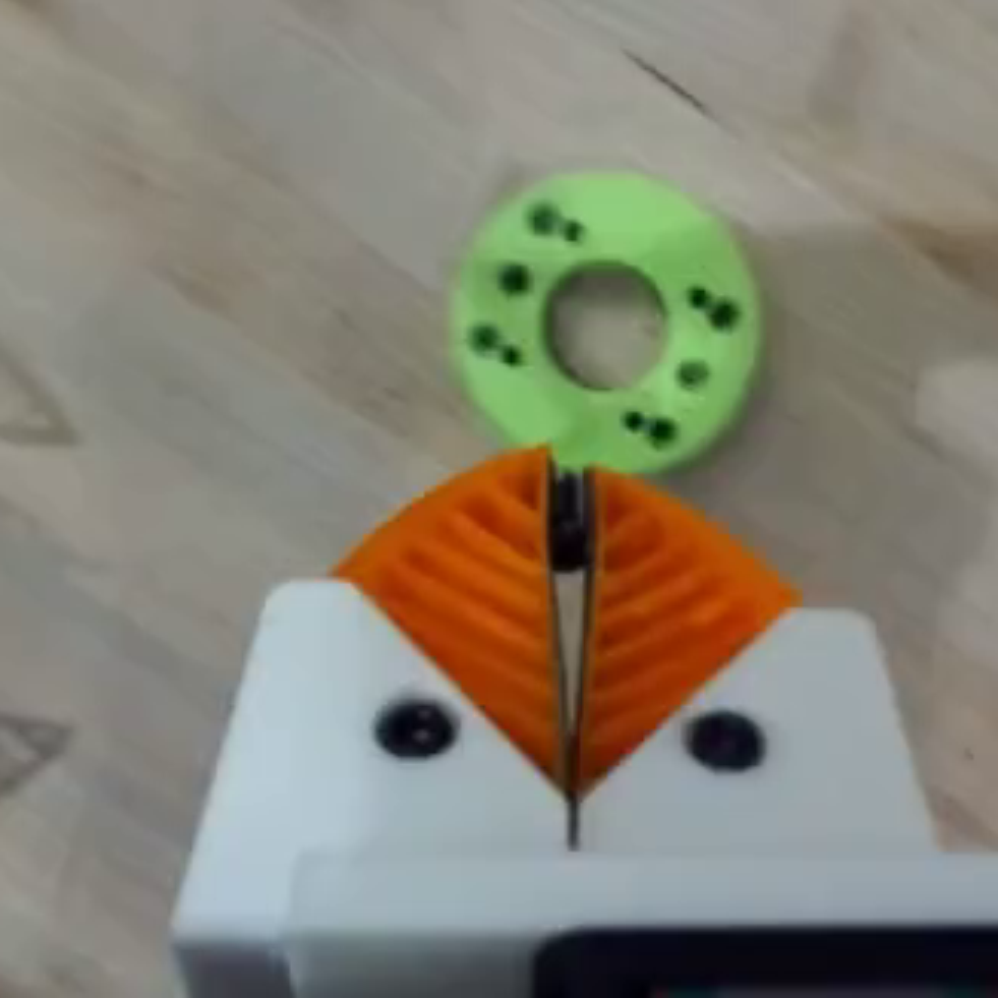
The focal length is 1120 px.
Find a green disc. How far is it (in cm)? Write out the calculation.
Pixel: (590, 221)
Edge pixels: (453, 321), (761, 321)
Size in the image = 761 - 453 = 308 px
Actual size ~ 8.9 cm
Distance from the camera = focal length * actual size / size in the image = 1120 * 8.9 / 308 = 32.4 cm
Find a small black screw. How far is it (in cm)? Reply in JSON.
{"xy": [721, 737], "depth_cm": 14.0}
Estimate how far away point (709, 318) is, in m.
0.324
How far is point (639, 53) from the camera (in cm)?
33.5
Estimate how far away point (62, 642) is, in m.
0.371
